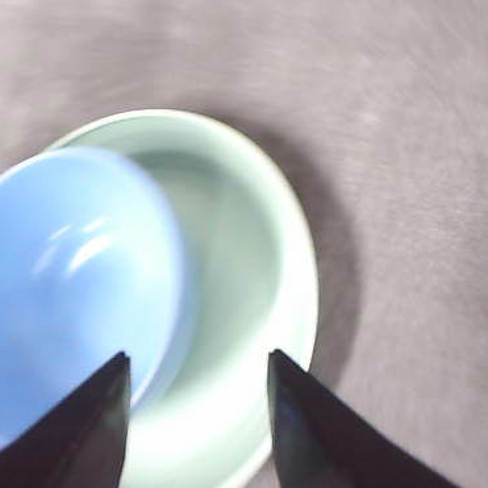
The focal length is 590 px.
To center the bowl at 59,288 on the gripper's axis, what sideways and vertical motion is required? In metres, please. 0.071 m left and 0.069 m down
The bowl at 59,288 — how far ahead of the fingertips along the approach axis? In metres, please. about 0.172 m
